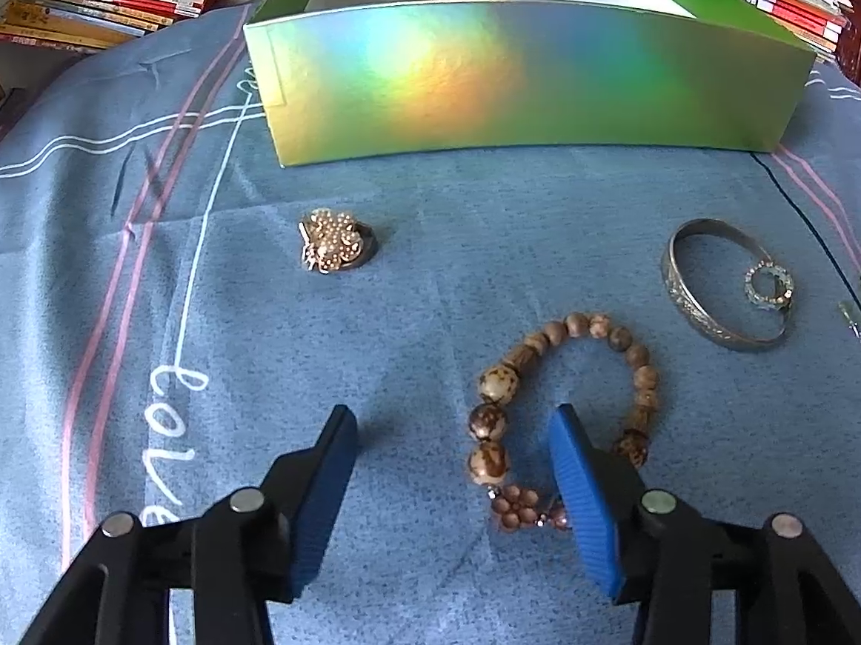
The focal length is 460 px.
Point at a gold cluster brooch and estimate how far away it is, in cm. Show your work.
Pixel: (332, 241)
Endpoints: (335, 211), (342, 270)
Apparent size = √((342 - 335)² + (270 - 211)²) = 59 px
Actual size ≈ 2.1 cm
Depth = focal length · actual size / apparent size = 460 · 2.1 / 59 = 16.4 cm
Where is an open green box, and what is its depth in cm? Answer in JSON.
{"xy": [524, 80], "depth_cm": 17.1}
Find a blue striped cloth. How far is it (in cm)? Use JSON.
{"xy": [80, 287], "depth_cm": 15.5}
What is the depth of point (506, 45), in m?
0.157
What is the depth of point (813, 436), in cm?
11.8
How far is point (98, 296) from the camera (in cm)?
15.3
